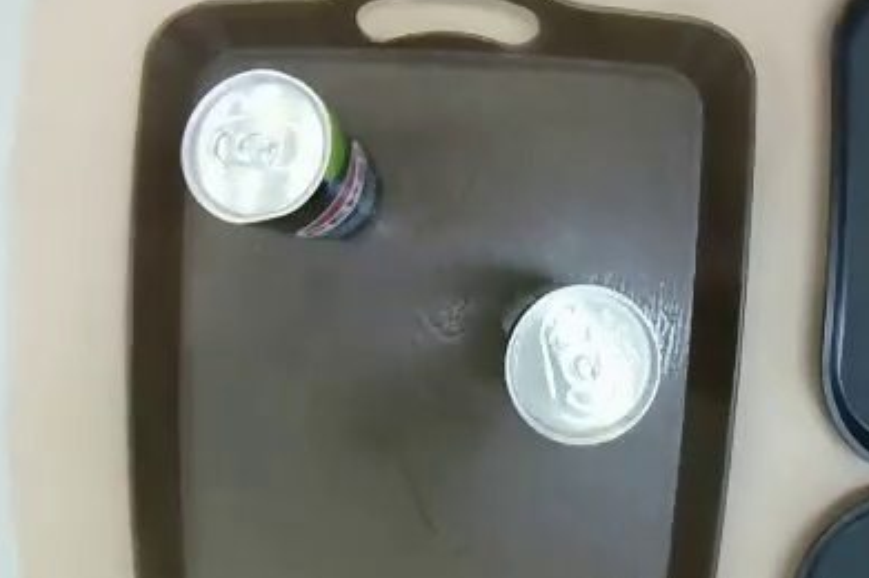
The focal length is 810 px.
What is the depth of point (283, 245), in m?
0.367
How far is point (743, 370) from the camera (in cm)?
38.6
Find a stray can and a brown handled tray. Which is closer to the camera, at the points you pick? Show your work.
Stray can: pixel (267, 156), depth ≈ 24.8 cm
Brown handled tray: pixel (336, 467), depth ≈ 38.6 cm
Comparison: 24.8 < 38.6
Closer: stray can
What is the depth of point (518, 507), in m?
0.391
